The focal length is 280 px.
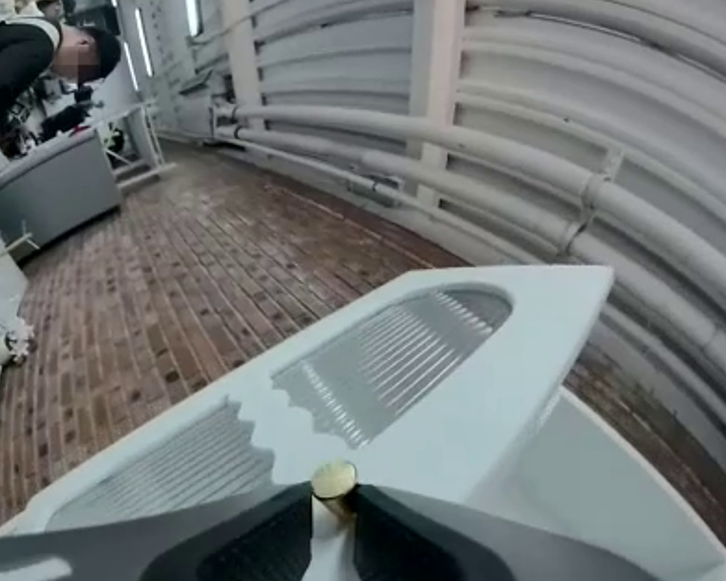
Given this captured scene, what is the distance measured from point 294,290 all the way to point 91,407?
28.23 inches

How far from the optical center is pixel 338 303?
870 mm

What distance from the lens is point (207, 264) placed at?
1.043 m

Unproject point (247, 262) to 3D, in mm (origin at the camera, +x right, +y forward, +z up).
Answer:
(-437, 1044, 117)

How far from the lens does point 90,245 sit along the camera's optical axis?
1262 millimetres

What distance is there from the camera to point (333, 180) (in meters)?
1.503

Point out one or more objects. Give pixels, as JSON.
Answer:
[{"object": "knob", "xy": [335, 483]}]

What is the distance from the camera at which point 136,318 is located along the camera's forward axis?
2.661 feet

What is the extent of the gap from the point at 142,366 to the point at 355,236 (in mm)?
918

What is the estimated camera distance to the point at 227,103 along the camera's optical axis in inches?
95.07

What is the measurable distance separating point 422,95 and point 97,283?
62.77 inches

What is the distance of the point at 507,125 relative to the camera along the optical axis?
3.525 ft

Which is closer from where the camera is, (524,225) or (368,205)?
(524,225)

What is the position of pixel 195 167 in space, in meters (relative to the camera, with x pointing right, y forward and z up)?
(-1.407, 2.201, 1.120)

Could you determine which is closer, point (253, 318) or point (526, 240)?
point (253, 318)

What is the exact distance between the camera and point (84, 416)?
0.514m

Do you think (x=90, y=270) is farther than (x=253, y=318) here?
Yes

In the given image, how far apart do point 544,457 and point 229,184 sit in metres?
2.067
